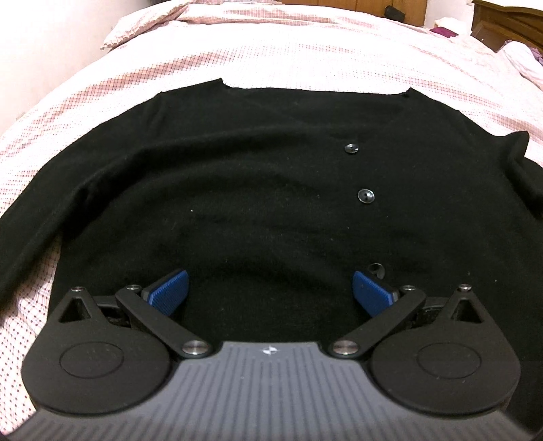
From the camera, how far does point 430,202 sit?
163 mm

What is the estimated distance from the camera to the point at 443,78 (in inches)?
14.81

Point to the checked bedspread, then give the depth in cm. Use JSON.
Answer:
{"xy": [305, 47], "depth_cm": 40.4}

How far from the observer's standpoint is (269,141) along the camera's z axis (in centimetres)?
20.3

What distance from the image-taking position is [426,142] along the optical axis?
0.215 metres

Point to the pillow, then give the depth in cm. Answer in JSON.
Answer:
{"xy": [142, 26], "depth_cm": 69.0}

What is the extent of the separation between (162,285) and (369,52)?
1.780ft

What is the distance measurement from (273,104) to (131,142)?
0.496 ft

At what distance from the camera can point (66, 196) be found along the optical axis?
146mm

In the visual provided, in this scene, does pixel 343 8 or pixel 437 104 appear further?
pixel 343 8

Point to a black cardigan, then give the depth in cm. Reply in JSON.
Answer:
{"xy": [237, 189], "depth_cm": 17.2}

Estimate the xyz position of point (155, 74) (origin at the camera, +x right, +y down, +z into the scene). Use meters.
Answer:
(-0.186, -0.227, 0.336)

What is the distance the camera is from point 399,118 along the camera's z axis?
244mm

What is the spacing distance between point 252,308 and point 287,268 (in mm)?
29

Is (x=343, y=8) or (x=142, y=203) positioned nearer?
(x=142, y=203)

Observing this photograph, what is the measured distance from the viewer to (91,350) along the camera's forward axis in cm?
4.8

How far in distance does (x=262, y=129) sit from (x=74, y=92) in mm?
365

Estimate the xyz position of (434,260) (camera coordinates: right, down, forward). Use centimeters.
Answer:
(10.2, 2.8, 13.3)

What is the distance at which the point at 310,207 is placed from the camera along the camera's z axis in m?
0.161

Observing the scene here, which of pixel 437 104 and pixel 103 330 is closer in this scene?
pixel 103 330
